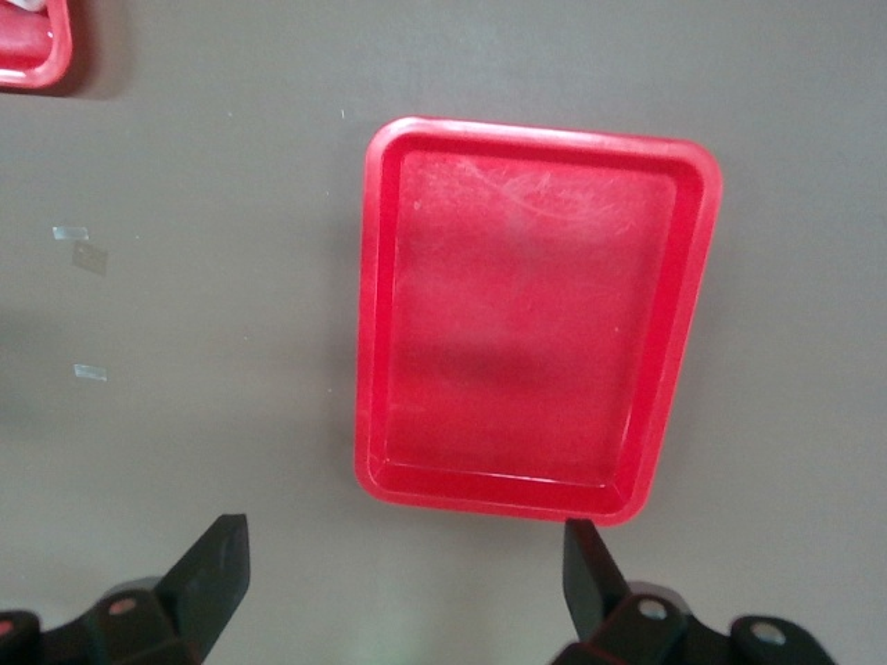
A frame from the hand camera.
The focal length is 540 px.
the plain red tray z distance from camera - 45.7 cm
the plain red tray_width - 26.4 cm
